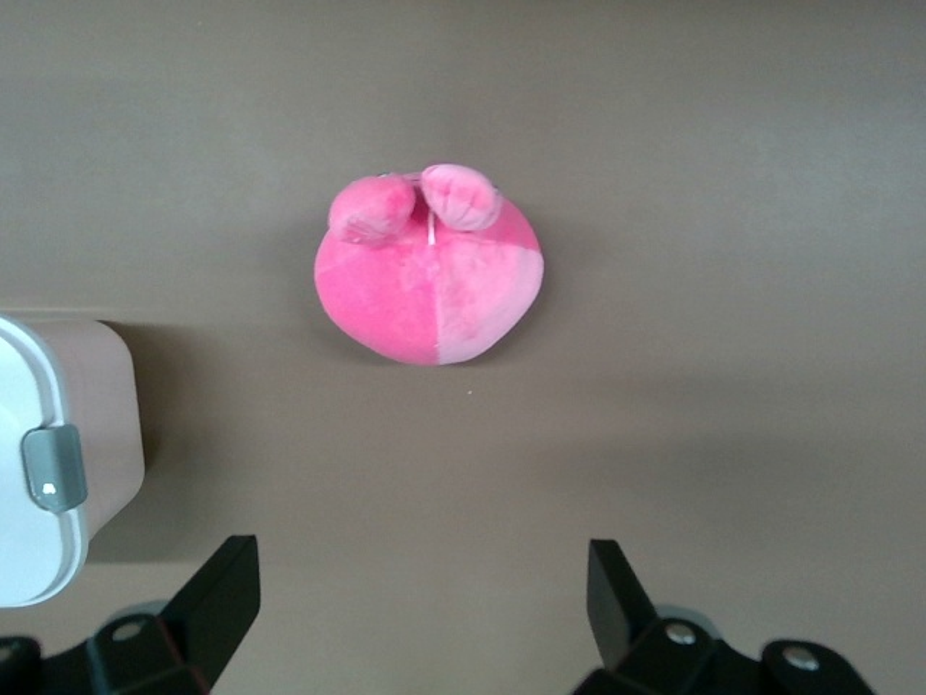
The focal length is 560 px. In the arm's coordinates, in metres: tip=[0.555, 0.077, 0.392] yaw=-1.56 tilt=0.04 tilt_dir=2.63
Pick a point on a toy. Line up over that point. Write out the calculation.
Toy: pixel (428, 261)
Spot straight below the gripper: (457, 365)
Error right in the image ≈ -0.017 m
Error up in the image ≈ 0.087 m
Image right, in the arm's axes = (cos(yaw), sin(yaw)) = (cos(-1.56), sin(-1.56)) = (0.011, -1.000)
Image up, in the arm's axes = (-sin(yaw), cos(yaw)) = (1.000, 0.011)
Move = error right × image right + error up × image up = -0.017 × (0.011, -1.000) + 0.087 × (1.000, 0.011) = (0.087, 0.018) m
Target = tip + move = (0.555, 0.077) + (0.087, 0.018) = (0.642, 0.095) m
Length of the move = √(0.087² + 0.018²) = 0.089 m
Lined up to begin with (within 0.02 m)? 0.089 ≥ 0.02, so no
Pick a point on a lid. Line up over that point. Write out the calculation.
Lid: pixel (44, 485)
Spot straight below the gripper: (457, 365)
Error right in the image ≈ -0.307 m
Error up in the image ≈ -0.075 m
Image right, in the arm's axes = (cos(yaw), sin(yaw)) = (cos(-1.56), sin(-1.56)) = (0.011, -1.000)
Image up, in the arm's axes = (-sin(yaw), cos(yaw)) = (1.000, 0.011)
Move = error right × image right + error up × image up = -0.307 × (0.011, -1.000) + (-0.075) × (1.000, 0.011) = (-0.078, 0.306) m
Target = tip + move = (0.555, 0.077) + (-0.078, 0.306) = (0.477, 0.383) m
Length of the move = √((-0.078)² + 0.306²) = 0.316 m
Lined up to begin with (within 0.02 m)? 0.316 ≥ 0.02, so no
